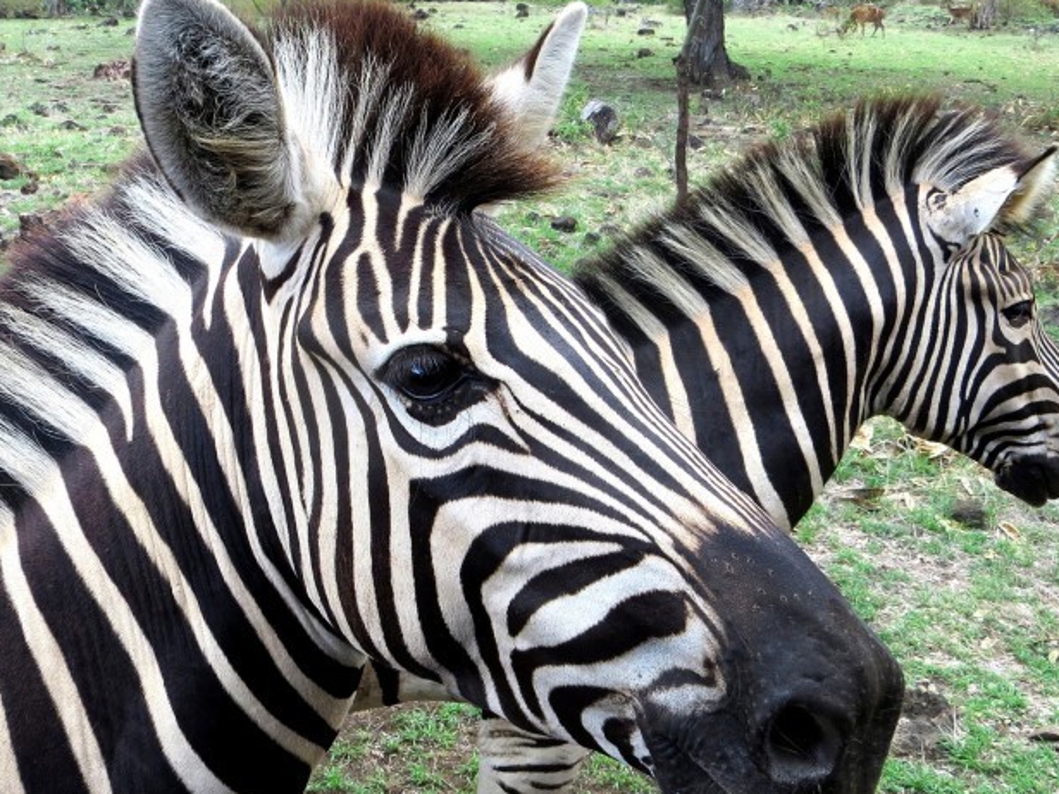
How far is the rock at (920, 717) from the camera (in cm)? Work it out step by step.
Edges: (919, 687), (919, 756)
Real size ~ 31.7 cm
Apparent size = 756 - 687 = 69 px
Focal length ~ 1090 px
Depth = focal length * real size / apparent size = 1090 * 31.7 / 69 = 500.8 cm
